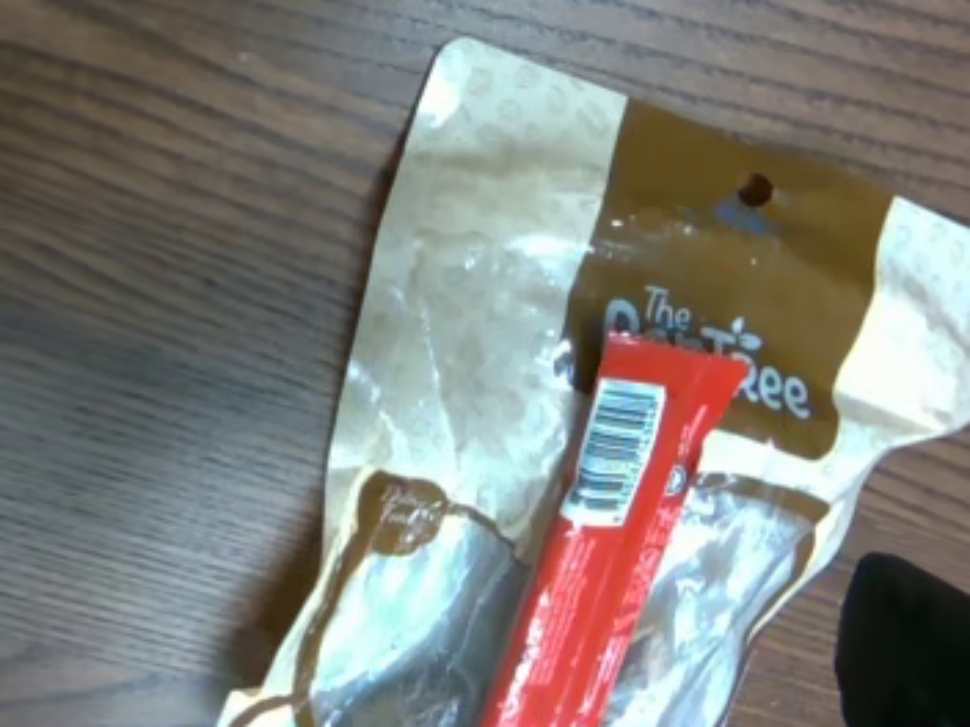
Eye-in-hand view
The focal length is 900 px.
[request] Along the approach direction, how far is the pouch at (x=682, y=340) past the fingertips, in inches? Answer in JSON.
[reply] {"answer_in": 4}
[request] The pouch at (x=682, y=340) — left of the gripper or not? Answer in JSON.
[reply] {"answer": false}
